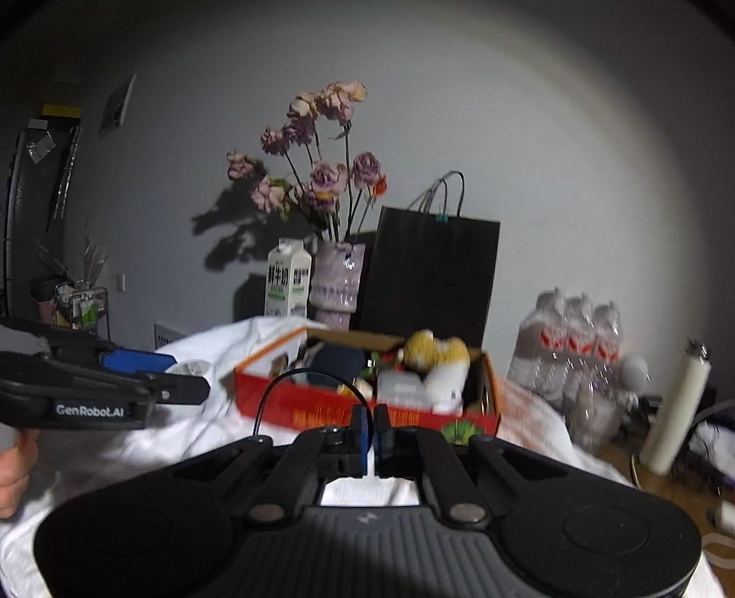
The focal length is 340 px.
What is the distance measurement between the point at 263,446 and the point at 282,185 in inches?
27.00

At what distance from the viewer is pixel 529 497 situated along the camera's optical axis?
57 millimetres

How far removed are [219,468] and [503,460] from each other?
69 millimetres

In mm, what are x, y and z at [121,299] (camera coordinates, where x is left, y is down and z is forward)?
(1232, -163, 1373)

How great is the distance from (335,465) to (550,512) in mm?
62

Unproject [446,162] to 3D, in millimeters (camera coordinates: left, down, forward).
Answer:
(-172, -376, 679)

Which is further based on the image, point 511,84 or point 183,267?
point 183,267

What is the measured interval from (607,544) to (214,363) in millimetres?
559

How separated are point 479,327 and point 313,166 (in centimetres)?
43.4

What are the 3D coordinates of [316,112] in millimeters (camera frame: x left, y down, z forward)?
(105, -439, 579)

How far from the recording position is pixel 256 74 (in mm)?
838

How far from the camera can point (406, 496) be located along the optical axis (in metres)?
0.300

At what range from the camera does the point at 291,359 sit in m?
0.557

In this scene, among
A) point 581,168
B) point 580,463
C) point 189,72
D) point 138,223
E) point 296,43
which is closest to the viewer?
point 580,463

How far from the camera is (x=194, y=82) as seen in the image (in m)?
0.959

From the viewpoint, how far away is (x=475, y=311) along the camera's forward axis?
0.611 meters

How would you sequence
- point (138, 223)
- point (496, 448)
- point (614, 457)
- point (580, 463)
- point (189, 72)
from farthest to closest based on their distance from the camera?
point (138, 223), point (189, 72), point (614, 457), point (580, 463), point (496, 448)

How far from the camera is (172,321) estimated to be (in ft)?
3.916

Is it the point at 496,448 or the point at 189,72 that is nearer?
the point at 496,448

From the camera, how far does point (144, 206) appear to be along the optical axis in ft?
3.873

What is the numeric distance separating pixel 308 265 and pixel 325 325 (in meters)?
0.139

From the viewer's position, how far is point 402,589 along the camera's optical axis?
0.039 meters

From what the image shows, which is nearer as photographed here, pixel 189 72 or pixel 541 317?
pixel 541 317
